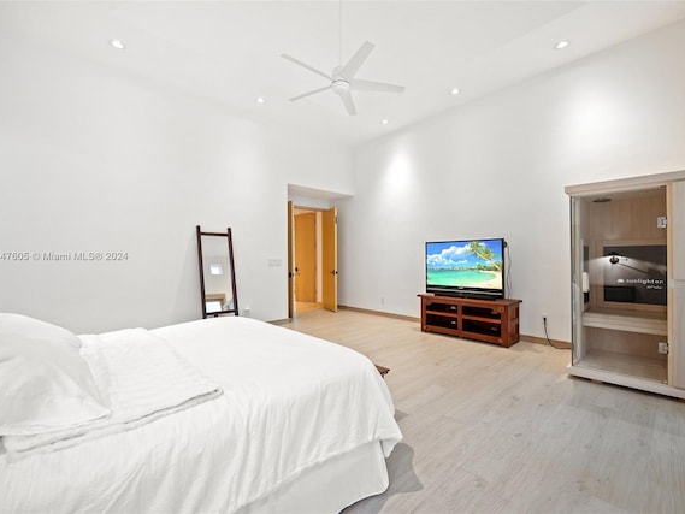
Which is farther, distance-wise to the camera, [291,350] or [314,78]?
[314,78]

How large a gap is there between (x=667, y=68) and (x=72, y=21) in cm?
587

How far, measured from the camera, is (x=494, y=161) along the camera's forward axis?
439 cm

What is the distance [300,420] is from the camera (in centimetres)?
131

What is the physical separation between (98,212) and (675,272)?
5.65 meters

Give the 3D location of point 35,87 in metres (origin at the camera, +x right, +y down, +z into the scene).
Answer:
(-3.19, -1.77, 3.47)

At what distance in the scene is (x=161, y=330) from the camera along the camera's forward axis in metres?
2.43

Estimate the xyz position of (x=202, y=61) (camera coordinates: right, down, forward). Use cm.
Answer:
(-160, -225, 374)

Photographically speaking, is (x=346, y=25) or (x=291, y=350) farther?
(x=346, y=25)

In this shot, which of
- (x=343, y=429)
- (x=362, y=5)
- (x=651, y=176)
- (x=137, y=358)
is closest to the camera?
(x=343, y=429)

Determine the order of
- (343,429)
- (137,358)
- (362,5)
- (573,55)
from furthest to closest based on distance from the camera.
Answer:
(573,55)
(362,5)
(137,358)
(343,429)

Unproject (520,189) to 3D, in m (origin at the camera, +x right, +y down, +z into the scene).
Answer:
(2.40, -0.91, 4.12)

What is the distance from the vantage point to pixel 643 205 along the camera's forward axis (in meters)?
2.68

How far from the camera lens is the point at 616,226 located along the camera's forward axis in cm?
289

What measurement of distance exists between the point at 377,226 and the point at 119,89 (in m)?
4.25

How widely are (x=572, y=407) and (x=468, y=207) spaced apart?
3.05 meters

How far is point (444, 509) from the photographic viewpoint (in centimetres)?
145

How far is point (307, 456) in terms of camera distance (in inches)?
51.4

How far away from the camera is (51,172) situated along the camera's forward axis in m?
3.54

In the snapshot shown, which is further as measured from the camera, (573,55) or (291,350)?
(573,55)

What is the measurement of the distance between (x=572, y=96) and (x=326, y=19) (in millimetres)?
2988

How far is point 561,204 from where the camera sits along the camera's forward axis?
3750 millimetres

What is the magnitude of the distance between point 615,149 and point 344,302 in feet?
16.7
